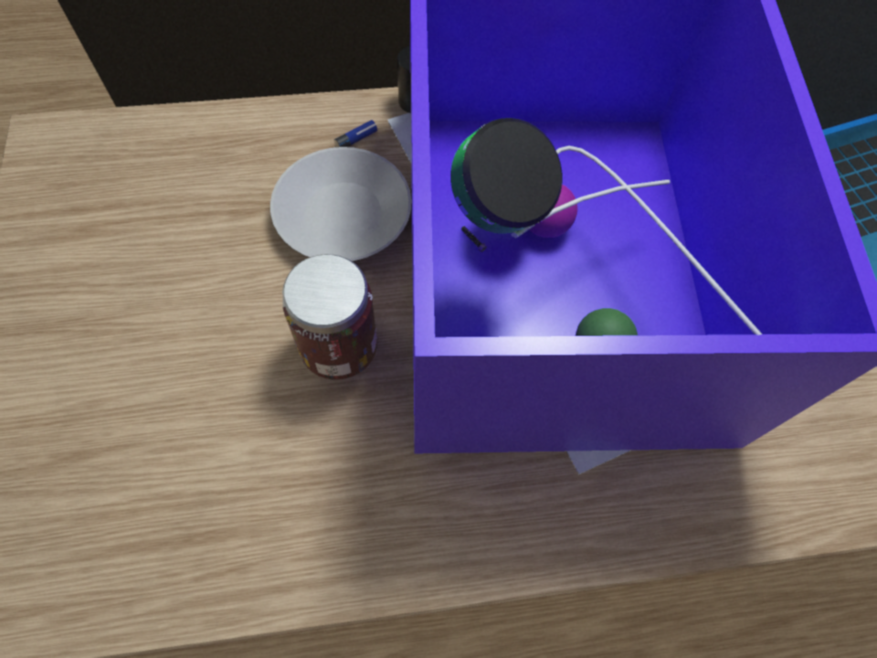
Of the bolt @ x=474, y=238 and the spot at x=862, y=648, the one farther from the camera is the spot at x=862, y=648.
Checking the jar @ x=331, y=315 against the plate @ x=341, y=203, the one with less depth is the jar.
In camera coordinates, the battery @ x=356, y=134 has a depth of 738 mm.
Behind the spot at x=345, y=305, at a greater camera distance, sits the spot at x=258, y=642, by 807 mm.
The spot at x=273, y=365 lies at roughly 628 mm from the camera.
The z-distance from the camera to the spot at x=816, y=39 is 654 mm.
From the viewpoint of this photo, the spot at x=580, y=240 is 695 mm away.
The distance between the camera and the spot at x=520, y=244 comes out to 691 mm.
